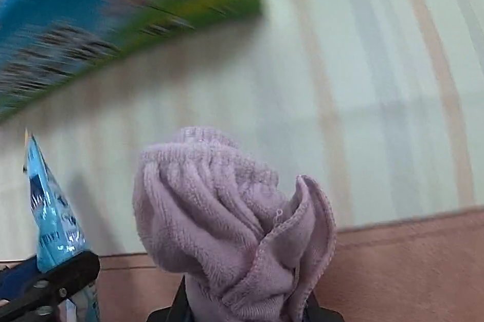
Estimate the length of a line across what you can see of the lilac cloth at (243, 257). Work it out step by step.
Physical size ~ 4.7 cm
Edge pixels: (185, 275), (335, 231)
Size in the image = sqrt((335 - 185)**2 + (275 - 231)**2) = 156 px
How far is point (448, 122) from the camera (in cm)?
15.1
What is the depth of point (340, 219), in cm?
17.0
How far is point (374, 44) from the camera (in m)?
0.159
